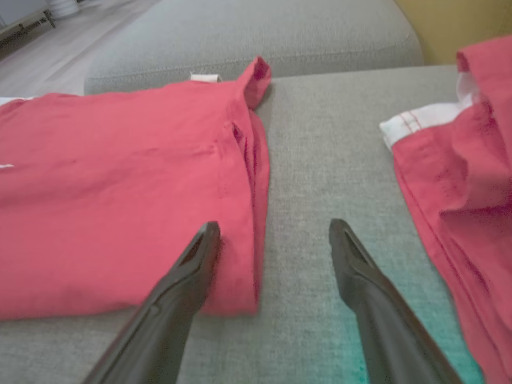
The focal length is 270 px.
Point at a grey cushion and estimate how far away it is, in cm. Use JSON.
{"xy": [320, 30], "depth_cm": 37.1}
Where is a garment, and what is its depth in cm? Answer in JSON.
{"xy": [78, 184], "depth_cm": 14.4}
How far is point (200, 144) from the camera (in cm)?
15.7
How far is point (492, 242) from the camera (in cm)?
9.4
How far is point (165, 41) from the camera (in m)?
0.413
